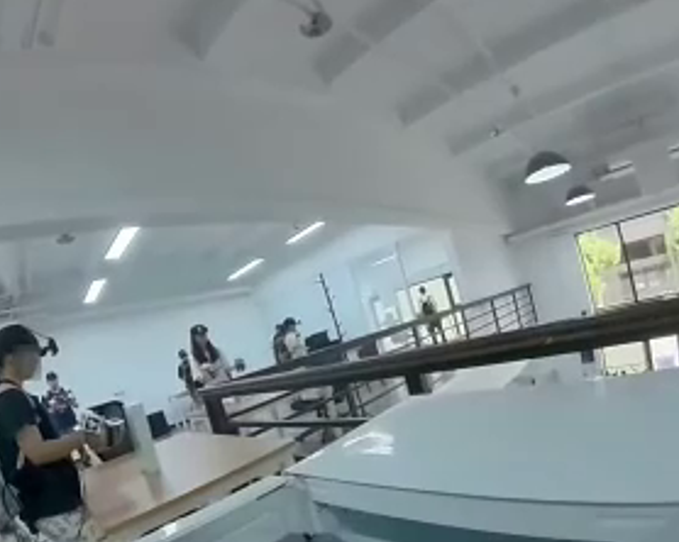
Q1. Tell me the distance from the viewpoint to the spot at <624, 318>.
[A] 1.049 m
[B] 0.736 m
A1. B

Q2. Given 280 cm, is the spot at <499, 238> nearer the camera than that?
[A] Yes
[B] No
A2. B

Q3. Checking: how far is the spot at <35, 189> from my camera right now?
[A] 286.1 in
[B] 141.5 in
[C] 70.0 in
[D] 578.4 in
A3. C

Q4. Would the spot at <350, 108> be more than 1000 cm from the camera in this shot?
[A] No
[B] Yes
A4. A

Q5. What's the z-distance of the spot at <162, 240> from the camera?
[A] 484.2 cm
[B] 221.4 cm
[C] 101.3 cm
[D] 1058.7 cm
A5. A

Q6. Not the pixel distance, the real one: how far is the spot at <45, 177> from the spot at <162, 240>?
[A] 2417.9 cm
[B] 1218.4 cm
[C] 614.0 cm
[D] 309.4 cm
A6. D

